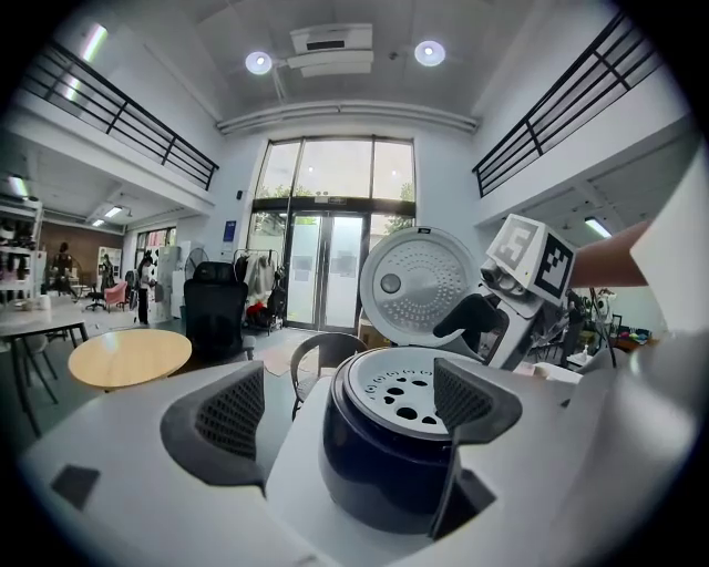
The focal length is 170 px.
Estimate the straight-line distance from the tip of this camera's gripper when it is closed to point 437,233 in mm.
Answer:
366

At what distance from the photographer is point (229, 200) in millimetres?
3503

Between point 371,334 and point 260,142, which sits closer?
point 371,334

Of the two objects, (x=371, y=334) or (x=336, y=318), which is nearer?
(x=371, y=334)

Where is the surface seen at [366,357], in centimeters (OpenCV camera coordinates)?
(2.2, 14.0, 29.8)

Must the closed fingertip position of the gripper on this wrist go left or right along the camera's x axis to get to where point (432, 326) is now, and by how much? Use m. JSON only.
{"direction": "right", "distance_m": 0.176}

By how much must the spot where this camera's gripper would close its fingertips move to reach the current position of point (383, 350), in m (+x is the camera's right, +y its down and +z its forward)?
(0.051, 0.083, 0.209)

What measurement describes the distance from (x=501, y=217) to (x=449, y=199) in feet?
3.87

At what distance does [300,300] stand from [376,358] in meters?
3.61

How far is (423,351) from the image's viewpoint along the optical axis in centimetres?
31.9

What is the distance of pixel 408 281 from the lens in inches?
15.56

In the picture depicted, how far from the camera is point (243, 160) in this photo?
351.0 cm

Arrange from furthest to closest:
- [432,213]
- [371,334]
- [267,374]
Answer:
[432,213]
[371,334]
[267,374]

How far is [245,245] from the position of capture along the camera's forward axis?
372.4 centimetres

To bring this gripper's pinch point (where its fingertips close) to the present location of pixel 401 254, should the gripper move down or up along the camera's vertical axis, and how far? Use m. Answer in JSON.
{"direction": "up", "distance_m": 0.121}

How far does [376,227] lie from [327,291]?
5.867 feet

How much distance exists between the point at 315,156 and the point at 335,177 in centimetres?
92.5

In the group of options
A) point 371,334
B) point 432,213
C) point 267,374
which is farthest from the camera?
point 432,213

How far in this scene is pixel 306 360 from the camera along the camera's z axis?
7.337 feet

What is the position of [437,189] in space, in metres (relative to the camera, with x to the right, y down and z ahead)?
(1.845, -2.054, 3.277)

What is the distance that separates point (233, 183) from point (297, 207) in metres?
2.05

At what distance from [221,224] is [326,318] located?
357.2 cm

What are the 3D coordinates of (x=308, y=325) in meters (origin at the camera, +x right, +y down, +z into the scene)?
(-1.018, 0.966, 3.640)

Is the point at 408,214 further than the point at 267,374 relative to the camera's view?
Yes

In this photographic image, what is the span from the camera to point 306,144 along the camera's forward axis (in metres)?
3.79

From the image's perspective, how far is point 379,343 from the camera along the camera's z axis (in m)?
2.54

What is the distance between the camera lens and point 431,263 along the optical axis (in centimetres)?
38.5
